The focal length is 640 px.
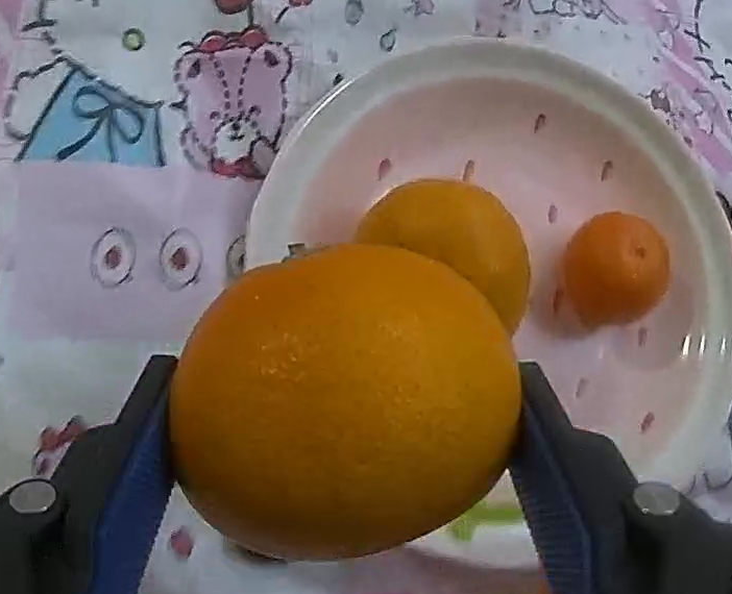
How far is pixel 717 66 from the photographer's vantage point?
296mm

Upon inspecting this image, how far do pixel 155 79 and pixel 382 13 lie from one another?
95mm

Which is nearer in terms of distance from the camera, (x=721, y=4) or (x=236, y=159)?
(x=236, y=159)

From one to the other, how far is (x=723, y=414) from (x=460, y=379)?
184 millimetres

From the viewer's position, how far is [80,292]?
195 mm

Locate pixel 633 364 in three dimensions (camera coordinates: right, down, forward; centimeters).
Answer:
(11.0, 3.0, 24.9)

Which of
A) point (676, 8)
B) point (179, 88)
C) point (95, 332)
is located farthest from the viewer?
point (676, 8)

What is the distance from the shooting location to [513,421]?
104mm

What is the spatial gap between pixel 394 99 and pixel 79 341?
0.470 ft

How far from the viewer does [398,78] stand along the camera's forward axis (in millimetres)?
234

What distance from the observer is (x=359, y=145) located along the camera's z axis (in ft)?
0.762

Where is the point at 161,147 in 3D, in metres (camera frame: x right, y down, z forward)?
(-0.072, -0.052, 0.214)

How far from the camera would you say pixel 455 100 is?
245mm

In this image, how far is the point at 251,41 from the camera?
0.230 metres

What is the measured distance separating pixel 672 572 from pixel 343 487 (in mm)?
47

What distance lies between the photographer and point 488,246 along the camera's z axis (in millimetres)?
190

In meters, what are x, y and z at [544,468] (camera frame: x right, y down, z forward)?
(0.028, 0.027, 0.096)

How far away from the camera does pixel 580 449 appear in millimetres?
94

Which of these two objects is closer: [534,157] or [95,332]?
[95,332]

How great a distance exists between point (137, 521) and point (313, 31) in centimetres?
20.2

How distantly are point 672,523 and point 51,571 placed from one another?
0.080 m

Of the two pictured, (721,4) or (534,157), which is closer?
(534,157)

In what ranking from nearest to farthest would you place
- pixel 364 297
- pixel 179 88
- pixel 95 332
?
1. pixel 364 297
2. pixel 95 332
3. pixel 179 88
